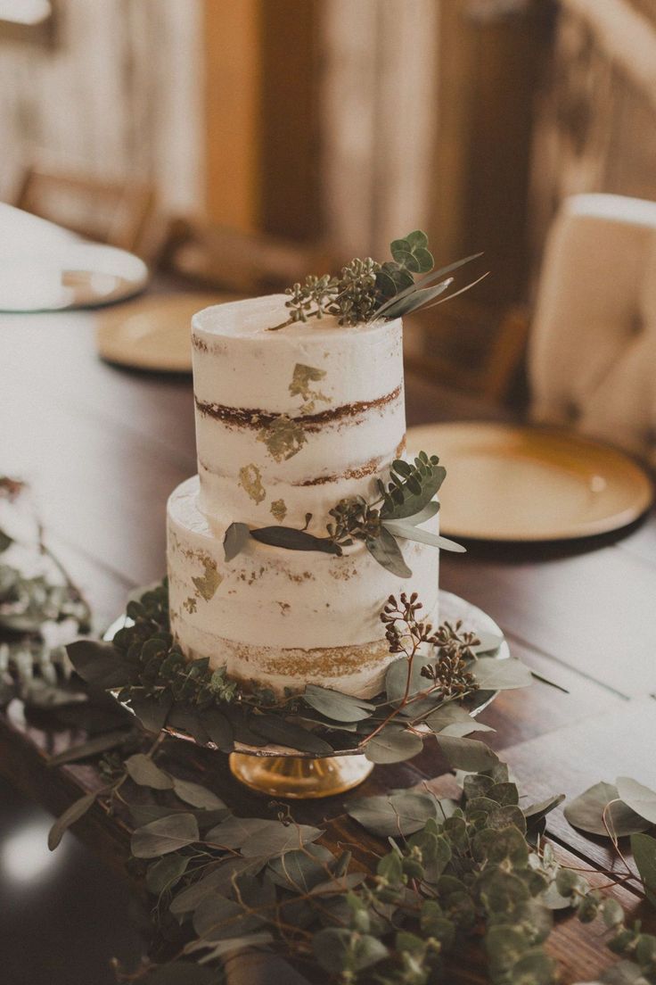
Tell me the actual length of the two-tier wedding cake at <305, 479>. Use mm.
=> 275 millimetres
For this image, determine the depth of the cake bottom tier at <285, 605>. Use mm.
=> 1069 millimetres
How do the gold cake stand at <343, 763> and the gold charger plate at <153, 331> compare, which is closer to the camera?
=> The gold cake stand
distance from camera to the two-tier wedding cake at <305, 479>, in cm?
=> 105.1 centimetres
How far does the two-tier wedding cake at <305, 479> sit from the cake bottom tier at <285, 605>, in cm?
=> 8.3 centimetres
